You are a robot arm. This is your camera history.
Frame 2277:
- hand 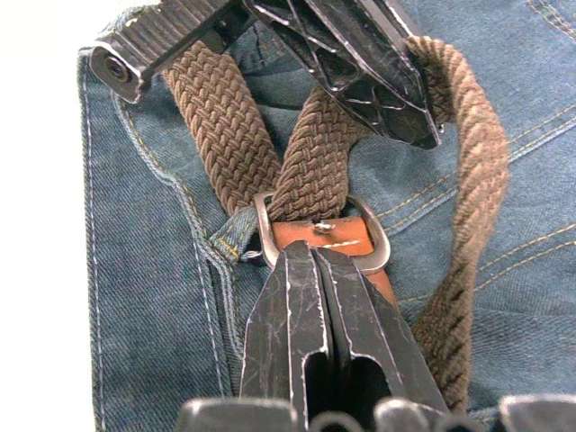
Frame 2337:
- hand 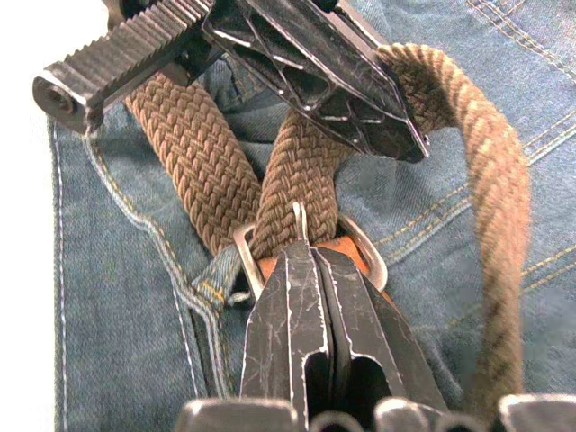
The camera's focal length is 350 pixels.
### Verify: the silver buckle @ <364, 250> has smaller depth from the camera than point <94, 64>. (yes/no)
No

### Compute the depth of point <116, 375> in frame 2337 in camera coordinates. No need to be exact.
10 cm

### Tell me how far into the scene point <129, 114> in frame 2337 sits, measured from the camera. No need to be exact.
15 cm

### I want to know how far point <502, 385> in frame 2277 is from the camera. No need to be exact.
12 cm

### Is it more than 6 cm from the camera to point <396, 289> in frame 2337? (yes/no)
Yes

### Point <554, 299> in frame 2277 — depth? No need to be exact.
13 cm

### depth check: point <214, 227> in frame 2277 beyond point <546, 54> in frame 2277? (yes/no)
No

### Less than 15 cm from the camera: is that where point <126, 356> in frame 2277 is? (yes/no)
Yes

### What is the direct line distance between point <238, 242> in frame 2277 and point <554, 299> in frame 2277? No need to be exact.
12 cm

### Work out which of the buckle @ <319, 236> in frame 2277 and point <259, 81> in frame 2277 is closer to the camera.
The buckle @ <319, 236> in frame 2277

